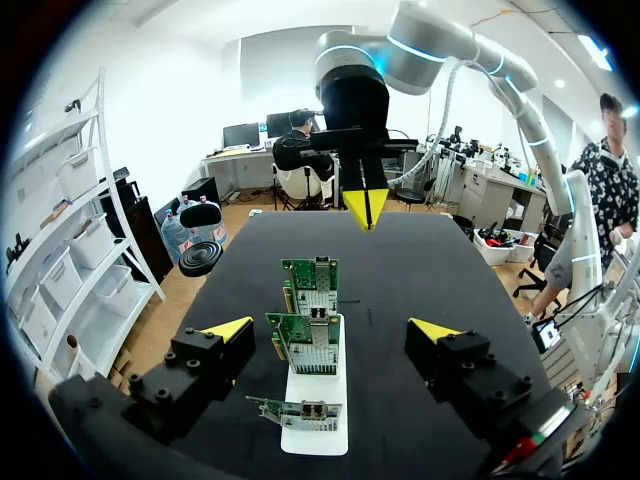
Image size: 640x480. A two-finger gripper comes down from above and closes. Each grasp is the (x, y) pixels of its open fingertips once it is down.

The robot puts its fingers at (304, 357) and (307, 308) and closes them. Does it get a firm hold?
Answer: Yes

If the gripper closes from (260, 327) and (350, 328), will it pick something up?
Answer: Yes

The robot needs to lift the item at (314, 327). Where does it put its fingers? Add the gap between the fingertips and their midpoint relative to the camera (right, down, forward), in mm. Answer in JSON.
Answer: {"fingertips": [[263, 330], [347, 330]], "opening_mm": 77, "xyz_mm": [-22, 78, 176]}

